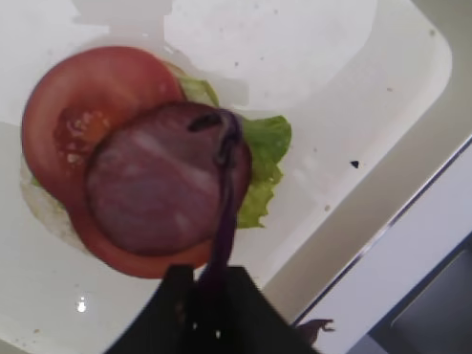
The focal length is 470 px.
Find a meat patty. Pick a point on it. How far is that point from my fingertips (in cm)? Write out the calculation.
Where the fingertips would meet: at (208, 300), depth ≈ 12.1 cm
Meat patty: at (157, 188), depth ≈ 16.4 cm
Forward = object depth - fingertip depth = 16.4 - 12.1 = 4.3 cm
Right of the fingertips ≈ -1.8 cm
Down from the fingertips ≈ -2.9 cm
Total distance = √(forward² + right² + down²) = √(4.3² + (-1.8)² + (-2.9)²) = 5.5 cm
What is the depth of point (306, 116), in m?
0.203
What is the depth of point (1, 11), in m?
0.173
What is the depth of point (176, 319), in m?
0.089
